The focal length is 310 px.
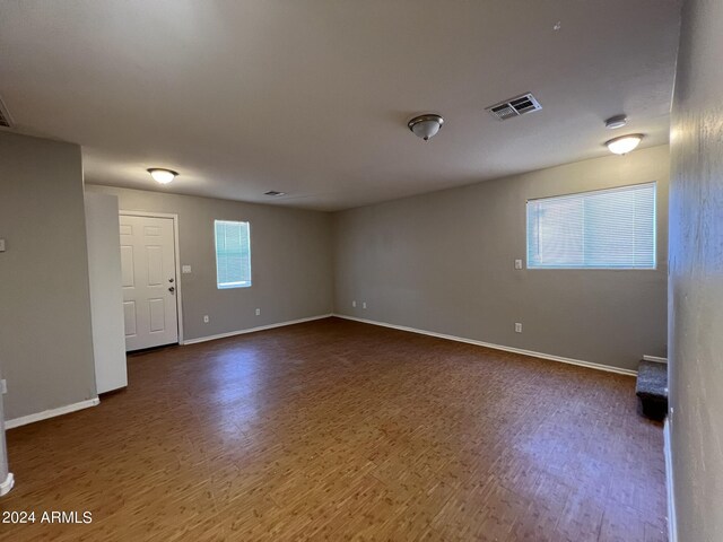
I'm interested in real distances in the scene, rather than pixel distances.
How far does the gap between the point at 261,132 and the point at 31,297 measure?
8.15 feet

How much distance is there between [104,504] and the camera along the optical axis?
5.79 feet

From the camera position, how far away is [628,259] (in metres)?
3.44

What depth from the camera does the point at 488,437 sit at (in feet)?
7.68

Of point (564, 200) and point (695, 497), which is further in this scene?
point (564, 200)

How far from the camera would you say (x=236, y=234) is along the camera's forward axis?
5.79 m

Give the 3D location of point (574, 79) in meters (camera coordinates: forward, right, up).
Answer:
(1.97, 1.37, 1.23)

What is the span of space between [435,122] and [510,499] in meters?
2.60

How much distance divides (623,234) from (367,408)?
11.2 ft

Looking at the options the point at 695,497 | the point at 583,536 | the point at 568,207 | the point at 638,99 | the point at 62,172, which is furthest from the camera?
the point at 568,207

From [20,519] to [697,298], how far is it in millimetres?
3202

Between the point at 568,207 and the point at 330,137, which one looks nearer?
the point at 330,137

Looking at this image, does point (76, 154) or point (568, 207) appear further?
point (568, 207)

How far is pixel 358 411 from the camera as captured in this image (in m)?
2.78

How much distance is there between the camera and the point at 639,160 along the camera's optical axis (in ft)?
10.9

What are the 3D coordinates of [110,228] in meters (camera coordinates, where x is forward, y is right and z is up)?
(3.22, -2.64, 0.44)

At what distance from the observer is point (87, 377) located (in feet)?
9.80

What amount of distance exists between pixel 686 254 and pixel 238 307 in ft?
19.3

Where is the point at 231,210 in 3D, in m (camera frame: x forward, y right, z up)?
(5.65, -2.40, 1.11)

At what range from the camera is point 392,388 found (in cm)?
324

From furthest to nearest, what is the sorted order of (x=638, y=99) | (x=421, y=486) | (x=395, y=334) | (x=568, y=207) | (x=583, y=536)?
(x=395, y=334) → (x=568, y=207) → (x=638, y=99) → (x=421, y=486) → (x=583, y=536)

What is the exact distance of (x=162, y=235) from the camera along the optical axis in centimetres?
490

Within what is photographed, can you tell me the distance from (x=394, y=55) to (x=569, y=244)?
336cm
